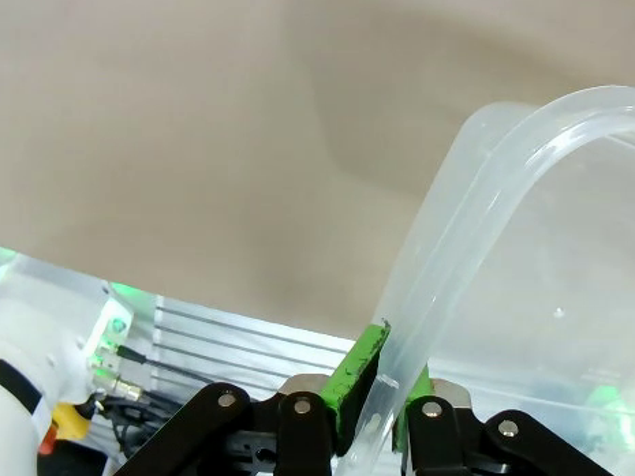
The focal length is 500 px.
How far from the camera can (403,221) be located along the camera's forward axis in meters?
0.33

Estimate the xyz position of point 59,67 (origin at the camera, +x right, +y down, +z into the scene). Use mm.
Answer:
(-156, -101, 258)

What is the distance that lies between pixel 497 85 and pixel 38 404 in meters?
0.48

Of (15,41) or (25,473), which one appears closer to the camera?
(15,41)

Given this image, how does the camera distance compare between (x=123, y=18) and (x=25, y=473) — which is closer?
(x=123, y=18)

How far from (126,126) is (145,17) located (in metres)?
0.07

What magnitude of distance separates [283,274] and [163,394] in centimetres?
38.1

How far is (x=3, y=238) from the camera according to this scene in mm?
301

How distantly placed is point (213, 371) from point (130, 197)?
1.117 feet

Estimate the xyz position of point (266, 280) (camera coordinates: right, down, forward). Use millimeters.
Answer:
(-35, 29, 335)

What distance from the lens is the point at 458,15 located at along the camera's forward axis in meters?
0.28

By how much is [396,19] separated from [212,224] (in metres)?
0.17

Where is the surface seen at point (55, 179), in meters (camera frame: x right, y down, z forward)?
(-0.169, -0.037, 0.288)

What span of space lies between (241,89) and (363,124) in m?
0.08

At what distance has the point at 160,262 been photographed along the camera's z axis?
0.32m

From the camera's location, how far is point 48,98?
265 mm

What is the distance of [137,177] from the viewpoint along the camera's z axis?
0.29 metres

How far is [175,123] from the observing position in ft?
0.93

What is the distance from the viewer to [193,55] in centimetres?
26.7

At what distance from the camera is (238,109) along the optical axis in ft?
0.93
